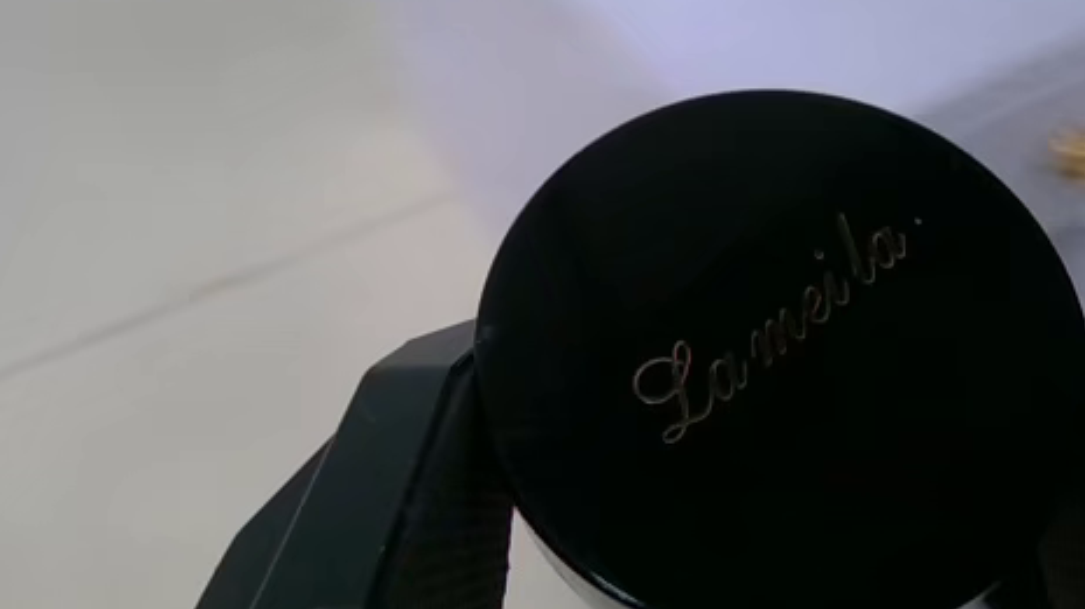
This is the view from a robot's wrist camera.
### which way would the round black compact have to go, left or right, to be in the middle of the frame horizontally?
left

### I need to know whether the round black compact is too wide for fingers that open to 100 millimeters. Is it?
No.

